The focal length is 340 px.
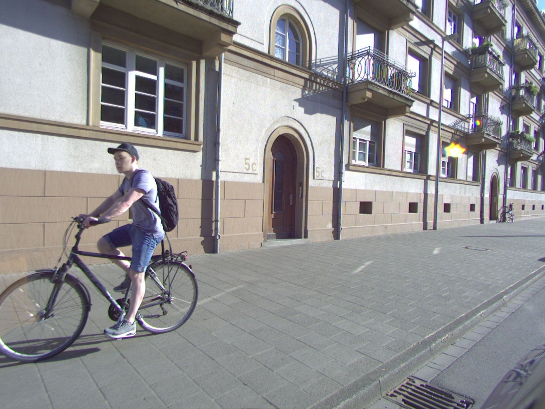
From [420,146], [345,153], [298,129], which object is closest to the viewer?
[298,129]

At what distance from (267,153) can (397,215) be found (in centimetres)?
712

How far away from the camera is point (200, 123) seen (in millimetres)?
7307

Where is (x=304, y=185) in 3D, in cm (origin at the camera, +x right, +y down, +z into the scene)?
(90, -53, 975)

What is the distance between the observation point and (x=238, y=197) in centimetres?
807

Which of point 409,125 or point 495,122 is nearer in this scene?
point 409,125

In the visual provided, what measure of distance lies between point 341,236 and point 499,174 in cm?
1703

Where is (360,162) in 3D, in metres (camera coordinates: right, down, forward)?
(3.06, -1.43, 12.02)

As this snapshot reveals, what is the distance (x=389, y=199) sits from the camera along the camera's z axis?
42.6 feet

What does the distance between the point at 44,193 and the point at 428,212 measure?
47.7 feet

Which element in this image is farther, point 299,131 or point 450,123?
point 450,123

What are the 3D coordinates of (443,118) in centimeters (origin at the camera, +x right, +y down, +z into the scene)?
(787, -381, 1612)

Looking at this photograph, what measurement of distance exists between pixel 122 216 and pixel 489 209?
23197 millimetres

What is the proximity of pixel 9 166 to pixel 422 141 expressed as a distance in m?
14.8

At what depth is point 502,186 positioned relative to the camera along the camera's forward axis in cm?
2282

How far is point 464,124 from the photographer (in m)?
17.9

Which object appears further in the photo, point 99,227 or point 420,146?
point 420,146

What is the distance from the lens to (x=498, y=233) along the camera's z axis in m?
14.2

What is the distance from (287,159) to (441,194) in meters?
9.94

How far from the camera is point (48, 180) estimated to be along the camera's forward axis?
533cm

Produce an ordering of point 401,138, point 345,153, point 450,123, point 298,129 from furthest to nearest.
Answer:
point 450,123 → point 401,138 → point 345,153 → point 298,129

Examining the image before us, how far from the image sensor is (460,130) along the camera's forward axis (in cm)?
1735

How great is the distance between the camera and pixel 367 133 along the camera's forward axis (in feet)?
40.0
